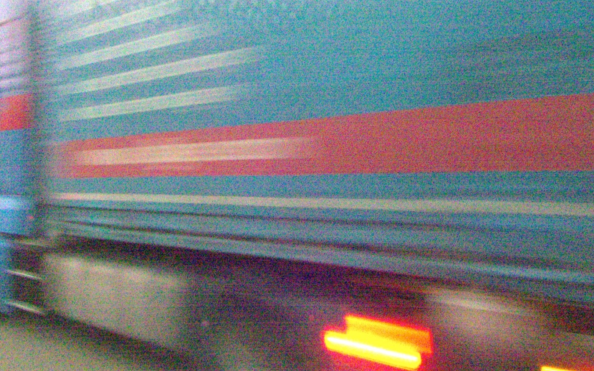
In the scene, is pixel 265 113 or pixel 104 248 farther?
pixel 104 248

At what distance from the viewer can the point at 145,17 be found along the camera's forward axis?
291 cm

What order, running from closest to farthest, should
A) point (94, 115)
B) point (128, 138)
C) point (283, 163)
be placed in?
point (283, 163) → point (128, 138) → point (94, 115)

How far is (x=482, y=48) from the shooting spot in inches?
76.0

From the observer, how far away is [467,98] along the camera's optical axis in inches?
77.6

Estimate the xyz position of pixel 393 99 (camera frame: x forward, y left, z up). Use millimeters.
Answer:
(2117, -468, 404)

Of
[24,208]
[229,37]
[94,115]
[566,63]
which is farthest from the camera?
[24,208]

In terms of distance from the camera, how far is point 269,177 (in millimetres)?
2462

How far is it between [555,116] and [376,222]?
2.87 feet

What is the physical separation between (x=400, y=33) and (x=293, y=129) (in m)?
0.72

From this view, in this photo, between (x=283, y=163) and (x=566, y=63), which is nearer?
(x=566, y=63)

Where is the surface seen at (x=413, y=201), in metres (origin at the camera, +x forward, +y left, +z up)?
(2.10, -0.55, -0.07)

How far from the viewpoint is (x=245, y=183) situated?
254 cm

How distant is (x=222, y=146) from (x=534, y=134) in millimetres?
1630

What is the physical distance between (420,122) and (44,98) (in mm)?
3172

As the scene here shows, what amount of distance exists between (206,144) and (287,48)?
30.6 inches

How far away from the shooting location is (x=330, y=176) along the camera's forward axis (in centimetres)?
228

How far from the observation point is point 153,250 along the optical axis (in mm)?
3402

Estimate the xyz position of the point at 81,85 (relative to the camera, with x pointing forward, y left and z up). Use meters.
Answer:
(3.34, 1.74, 0.77)

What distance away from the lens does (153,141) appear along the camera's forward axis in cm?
291

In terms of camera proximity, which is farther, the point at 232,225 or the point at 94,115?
the point at 94,115

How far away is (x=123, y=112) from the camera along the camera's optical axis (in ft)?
9.94

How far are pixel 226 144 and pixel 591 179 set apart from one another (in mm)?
1796
